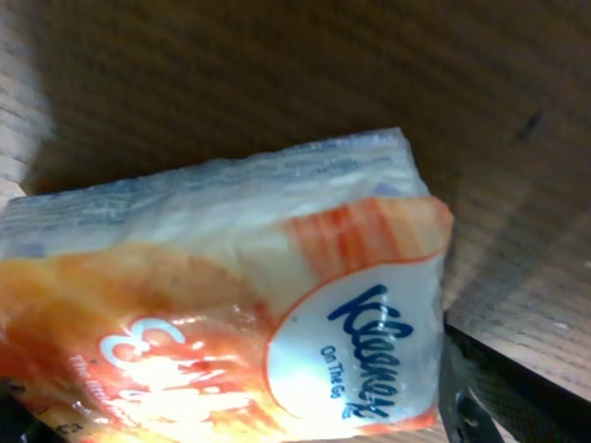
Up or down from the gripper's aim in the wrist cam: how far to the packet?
1.5 inches up
